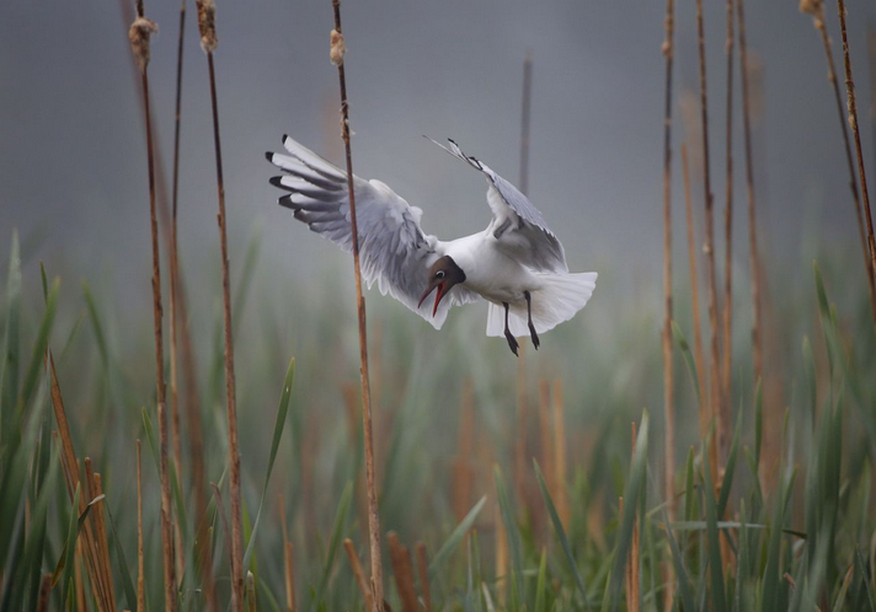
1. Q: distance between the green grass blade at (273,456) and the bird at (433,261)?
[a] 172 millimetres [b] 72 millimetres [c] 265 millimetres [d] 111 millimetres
[c] 265 millimetres
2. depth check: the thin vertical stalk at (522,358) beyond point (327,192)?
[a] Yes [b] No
[a] Yes
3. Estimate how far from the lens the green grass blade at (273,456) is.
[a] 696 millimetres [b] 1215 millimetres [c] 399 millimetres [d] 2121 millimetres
[b] 1215 millimetres
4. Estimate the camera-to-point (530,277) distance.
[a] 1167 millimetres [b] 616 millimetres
[a] 1167 millimetres
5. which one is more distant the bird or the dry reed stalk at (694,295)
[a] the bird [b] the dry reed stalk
[b] the dry reed stalk
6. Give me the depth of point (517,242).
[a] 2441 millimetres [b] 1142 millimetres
[b] 1142 millimetres
